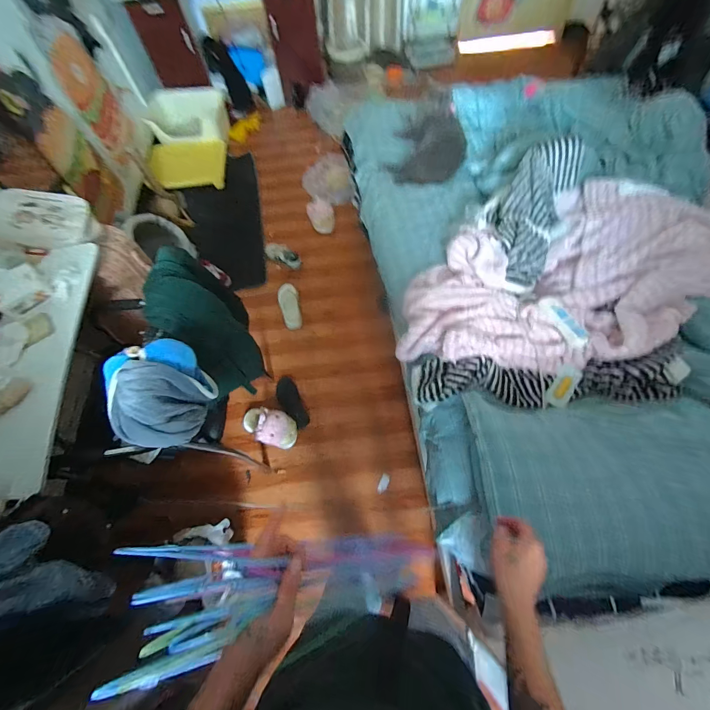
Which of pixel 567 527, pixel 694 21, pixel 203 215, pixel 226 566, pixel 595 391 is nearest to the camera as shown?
pixel 226 566

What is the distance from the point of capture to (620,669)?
501 mm

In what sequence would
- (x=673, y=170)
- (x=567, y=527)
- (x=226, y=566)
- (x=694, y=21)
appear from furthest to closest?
1. (x=694, y=21)
2. (x=673, y=170)
3. (x=567, y=527)
4. (x=226, y=566)

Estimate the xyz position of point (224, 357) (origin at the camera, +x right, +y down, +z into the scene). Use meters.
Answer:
(-0.346, 0.007, 0.884)

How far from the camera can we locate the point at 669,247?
34.70 inches

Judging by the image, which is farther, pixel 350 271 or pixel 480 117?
pixel 350 271

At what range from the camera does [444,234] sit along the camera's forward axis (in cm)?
113.4

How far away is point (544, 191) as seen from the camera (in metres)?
1.056

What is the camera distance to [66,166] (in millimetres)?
1568

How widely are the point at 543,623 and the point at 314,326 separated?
139.2 centimetres

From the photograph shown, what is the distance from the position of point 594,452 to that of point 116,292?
1.503 meters

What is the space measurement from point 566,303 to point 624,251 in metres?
0.194

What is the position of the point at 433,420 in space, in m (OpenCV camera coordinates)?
(0.214, 0.179, 0.910)

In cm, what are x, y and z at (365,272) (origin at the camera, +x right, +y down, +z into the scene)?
(5.7, -45.0, 181.9)

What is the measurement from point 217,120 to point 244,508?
7.683ft

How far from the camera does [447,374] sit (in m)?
0.899

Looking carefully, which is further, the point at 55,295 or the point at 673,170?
the point at 673,170

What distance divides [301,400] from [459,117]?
1.326 meters

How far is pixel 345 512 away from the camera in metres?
1.302

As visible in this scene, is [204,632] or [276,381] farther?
[276,381]

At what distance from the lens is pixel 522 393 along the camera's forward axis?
90.7 cm

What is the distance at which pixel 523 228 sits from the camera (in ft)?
3.272

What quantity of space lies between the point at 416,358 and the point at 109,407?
0.727m
